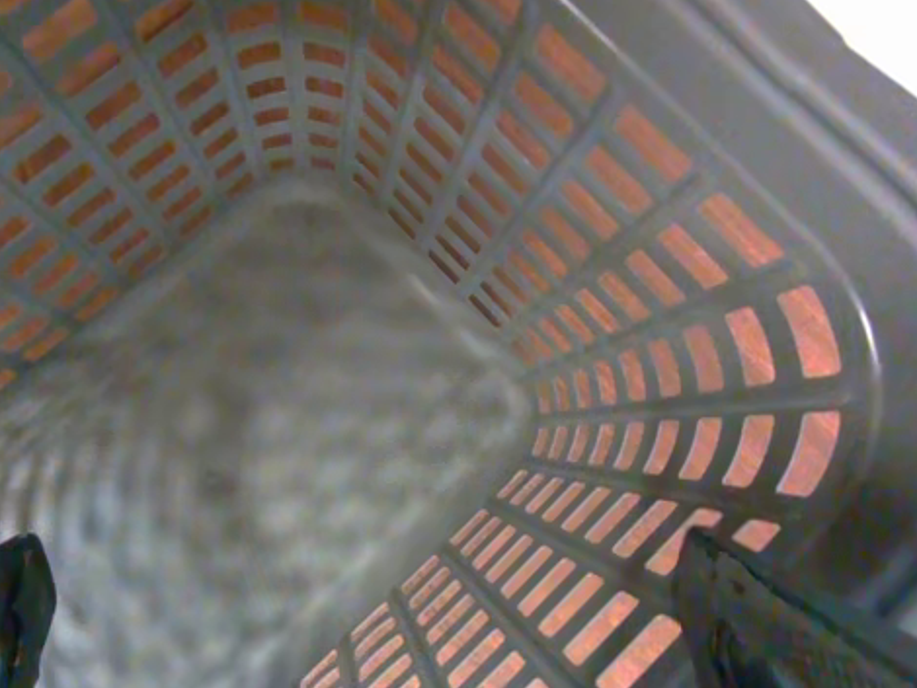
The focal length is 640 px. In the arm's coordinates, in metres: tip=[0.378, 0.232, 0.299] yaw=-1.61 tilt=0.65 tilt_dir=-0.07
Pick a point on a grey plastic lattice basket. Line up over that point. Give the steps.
Grey plastic lattice basket: pixel (278, 283)
Going straight down, the gripper lands at: (353, 493)
Gap right in the picture: about -0.048 m
Gap up in the picture: about 0.127 m
Picture right, in the arm's axes = (cos(yaw), sin(yaw)) = (cos(-1.61), sin(-1.61)) = (-0.039, -0.999)
Picture up, in the arm's axes = (-sin(yaw), cos(yaw)) = (0.999, -0.039)
Move = gap right * picture right + gap up * picture up = -0.048 * (-0.039, -0.999) + 0.127 * (0.999, -0.039) = (0.129, 0.043) m
New position = tip + move = (0.378, 0.232) + (0.129, 0.043) = (0.507, 0.275) m
Length of the move = sqrt(0.129^2 + 0.043^2) = 0.136 m
Lined up to begin with (within 0.02 m)? 0.136 >= 0.02, so no
